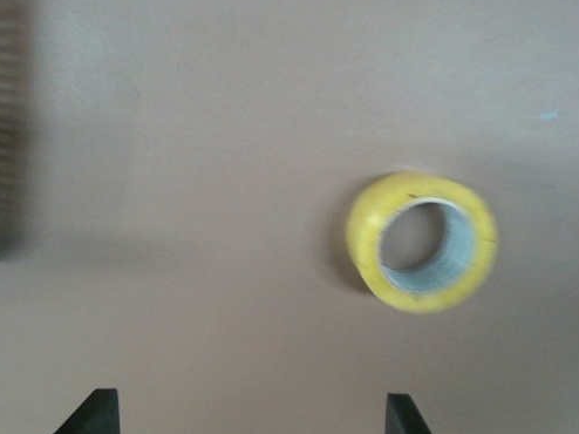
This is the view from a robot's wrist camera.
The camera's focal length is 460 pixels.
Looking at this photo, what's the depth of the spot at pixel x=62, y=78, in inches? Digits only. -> 13.8
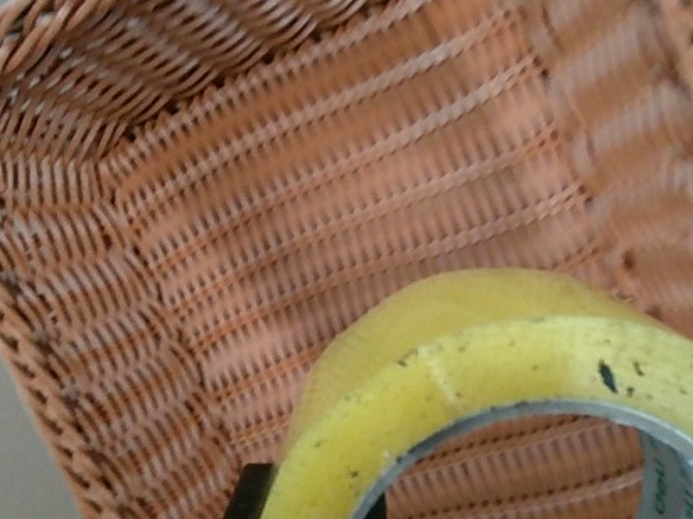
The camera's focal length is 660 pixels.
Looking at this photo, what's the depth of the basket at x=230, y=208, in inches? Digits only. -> 10.5
